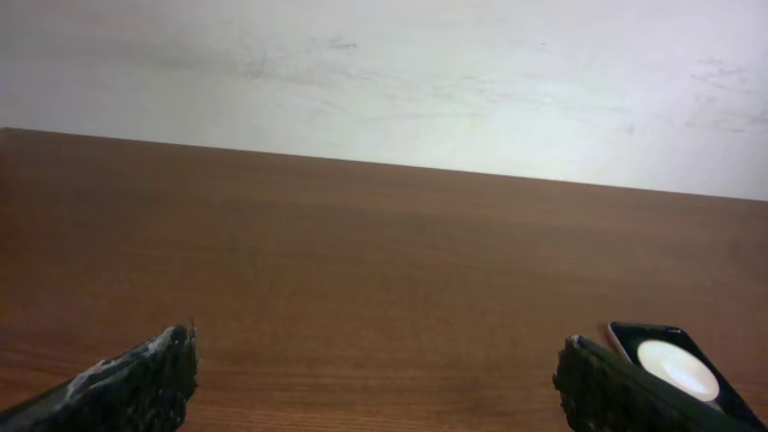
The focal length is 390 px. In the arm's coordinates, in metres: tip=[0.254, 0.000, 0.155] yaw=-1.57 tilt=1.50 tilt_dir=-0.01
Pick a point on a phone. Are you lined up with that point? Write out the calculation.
Phone: pixel (657, 347)
Spot straight below the gripper: below the picture
Offset right in the picture ≈ 0.254 m
Offset up in the picture ≈ 0.168 m
Picture right, in the arm's axes = (cos(yaw), sin(yaw)) = (cos(-1.57), sin(-1.57)) = (0.001, -1.000)
Picture up, in the arm's axes = (-sin(yaw), cos(yaw)) = (1.000, 0.001)
Move = offset right × picture right + offset up × picture up = 0.254 × (0.001, -1.000) + 0.168 × (1.000, 0.001) = (0.168, -0.254) m
New position = tip + move = (0.254, 0.000) + (0.168, -0.254) = (0.422, -0.254) m
Length of the move = √(0.168² + (-0.254)²) = 0.305 m
Lined up (within 0.02 m)? 0.305 ≥ 0.02, so no
